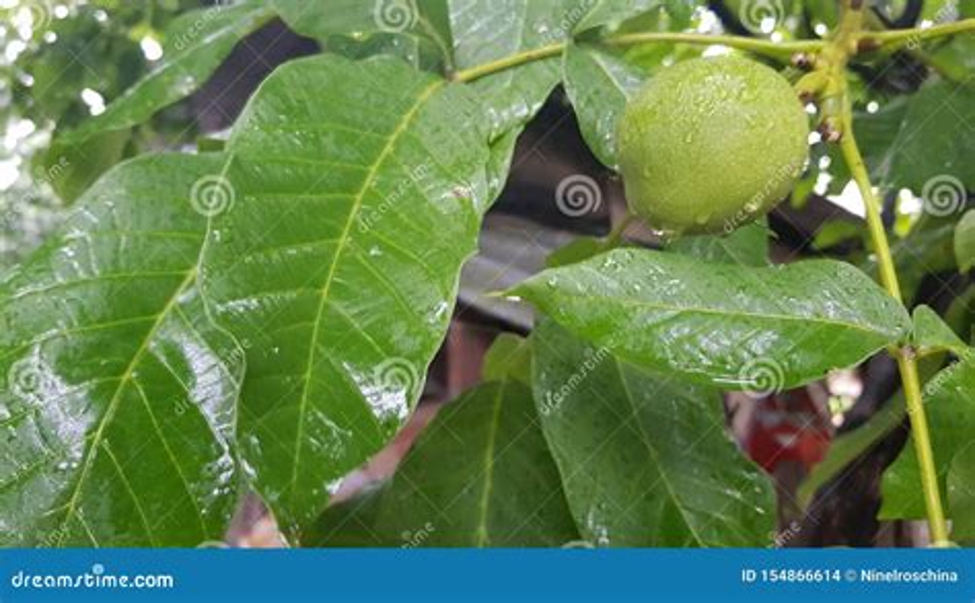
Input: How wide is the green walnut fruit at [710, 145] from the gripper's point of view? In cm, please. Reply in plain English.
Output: Width-wise, the green walnut fruit at [710, 145] comes in at 4.6 centimeters.
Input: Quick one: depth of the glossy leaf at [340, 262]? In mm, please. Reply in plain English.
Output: Measured from the camera, the glossy leaf at [340, 262] is 411 millimeters away.
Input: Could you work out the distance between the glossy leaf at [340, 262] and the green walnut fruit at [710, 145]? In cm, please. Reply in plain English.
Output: Between the glossy leaf at [340, 262] and the green walnut fruit at [710, 145], the distance is 9.3 centimeters.
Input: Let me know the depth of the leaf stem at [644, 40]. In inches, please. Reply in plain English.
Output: Along the camera's viewing axis, the leaf stem at [644, 40] is 18.9 inches out.
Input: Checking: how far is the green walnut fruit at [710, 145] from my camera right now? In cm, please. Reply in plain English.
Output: The range from the camera to the green walnut fruit at [710, 145] is 44.2 centimeters.
